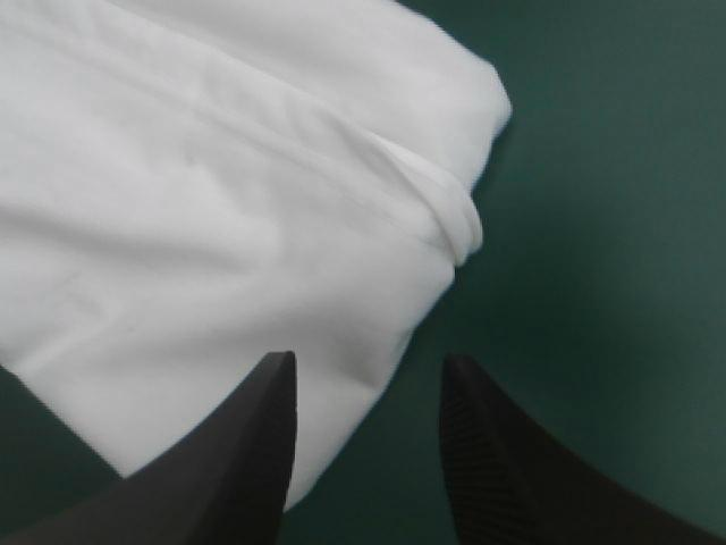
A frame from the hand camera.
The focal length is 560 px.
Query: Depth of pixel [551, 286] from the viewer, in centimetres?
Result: It's 17.6 centimetres away.
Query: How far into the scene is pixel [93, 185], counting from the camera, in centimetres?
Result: Close to 22.1 centimetres.
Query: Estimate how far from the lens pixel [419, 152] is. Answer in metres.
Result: Around 0.185 metres.
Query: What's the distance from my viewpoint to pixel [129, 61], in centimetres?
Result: Its depth is about 22.0 centimetres.
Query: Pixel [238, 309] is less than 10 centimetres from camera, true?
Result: No
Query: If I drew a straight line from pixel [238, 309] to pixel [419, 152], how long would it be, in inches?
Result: My estimate is 3.3 inches.
